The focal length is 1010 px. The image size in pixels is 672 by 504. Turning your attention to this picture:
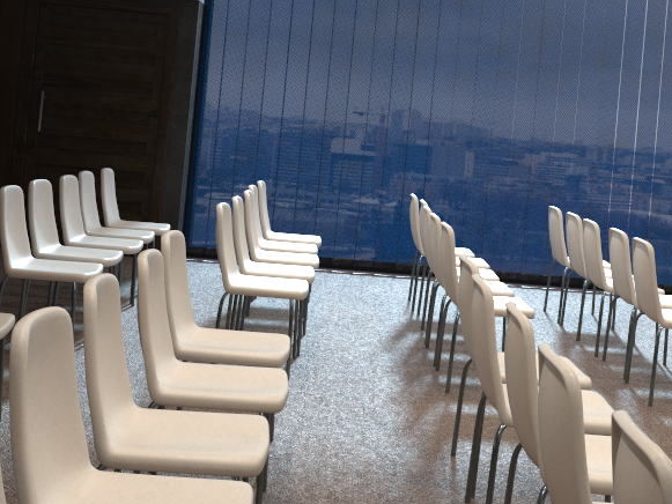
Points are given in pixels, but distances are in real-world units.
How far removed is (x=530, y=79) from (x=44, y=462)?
798 cm

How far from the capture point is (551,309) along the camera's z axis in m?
8.69

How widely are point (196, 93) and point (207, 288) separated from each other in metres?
2.40

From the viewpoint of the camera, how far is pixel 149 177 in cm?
967

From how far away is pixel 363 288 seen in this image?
900cm

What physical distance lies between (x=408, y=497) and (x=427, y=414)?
1.18 m

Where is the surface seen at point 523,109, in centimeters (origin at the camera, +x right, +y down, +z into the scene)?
(184, -139, 976)

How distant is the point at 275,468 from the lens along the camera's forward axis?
4.26 metres

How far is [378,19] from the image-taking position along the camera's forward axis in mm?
9653

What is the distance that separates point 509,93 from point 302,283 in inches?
180

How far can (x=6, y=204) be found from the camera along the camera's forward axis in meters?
5.79

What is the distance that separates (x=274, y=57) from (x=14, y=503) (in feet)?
21.7

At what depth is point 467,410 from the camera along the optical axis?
531 cm

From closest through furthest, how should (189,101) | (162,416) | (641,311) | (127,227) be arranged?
(162,416), (641,311), (127,227), (189,101)

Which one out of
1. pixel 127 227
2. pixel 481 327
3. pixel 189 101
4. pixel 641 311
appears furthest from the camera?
pixel 189 101

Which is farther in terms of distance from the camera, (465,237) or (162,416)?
(465,237)

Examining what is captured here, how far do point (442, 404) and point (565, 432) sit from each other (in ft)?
10.1

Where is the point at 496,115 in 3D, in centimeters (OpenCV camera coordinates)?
(157, -133, 975)

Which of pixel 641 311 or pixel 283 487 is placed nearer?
pixel 283 487

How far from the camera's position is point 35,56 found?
9.53 meters

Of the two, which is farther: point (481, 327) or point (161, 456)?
point (481, 327)

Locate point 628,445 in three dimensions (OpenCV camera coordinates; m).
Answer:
(0.54, 0.35, 1.89)

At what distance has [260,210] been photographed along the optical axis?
26.4 feet
